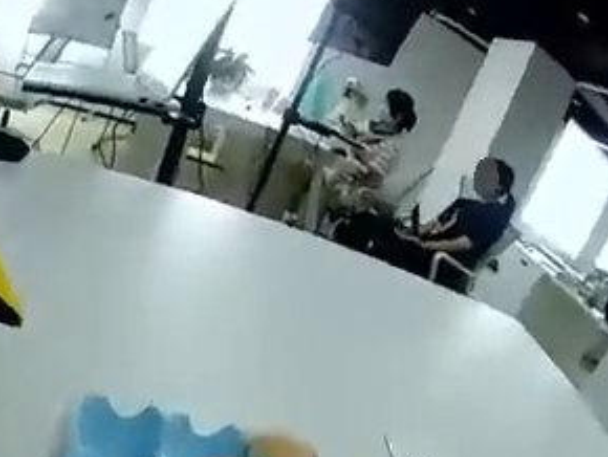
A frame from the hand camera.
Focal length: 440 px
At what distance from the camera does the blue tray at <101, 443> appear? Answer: Maybe 19 cm.
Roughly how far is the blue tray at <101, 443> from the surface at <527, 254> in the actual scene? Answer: Just about 323 cm.
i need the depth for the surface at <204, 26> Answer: Somewhere near 71 cm.
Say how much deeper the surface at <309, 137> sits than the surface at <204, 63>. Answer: Roughly 137 cm.
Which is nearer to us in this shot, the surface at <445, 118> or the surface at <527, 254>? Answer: It's the surface at <527, 254>.
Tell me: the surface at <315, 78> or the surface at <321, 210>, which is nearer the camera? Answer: The surface at <315, 78> is nearer the lens.
